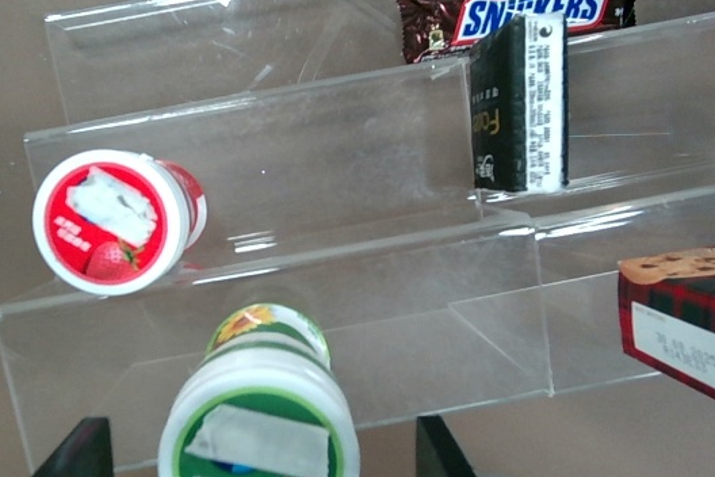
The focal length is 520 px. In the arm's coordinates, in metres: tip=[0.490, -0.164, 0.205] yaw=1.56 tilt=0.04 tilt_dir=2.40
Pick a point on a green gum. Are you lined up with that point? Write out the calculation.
Green gum: pixel (257, 466)
Going straight down, the gripper lands at: (266, 422)
Gap right in the image: about -0.001 m
Gap up in the image: about -0.004 m
Image right, in the arm's axes = (cos(yaw), sin(yaw)) = (cos(1.56), sin(1.56)) = (0.011, 1.000)
Image up, in the arm's axes = (-sin(yaw), cos(yaw)) = (-1.000, 0.011)
Move = gap right * image right + gap up * image up = -0.001 * (0.011, 1.000) + (-0.004) * (-1.000, 0.011) = (0.004, -0.001) m
New position = tip + move = (0.490, -0.164) + (0.004, -0.001) = (0.494, -0.165) m
Length of the move = sqrt(0.004^2 + (-0.001)^2) = 0.004 m
Lined up (within 0.02 m)? 0.004 < 0.02, so yes
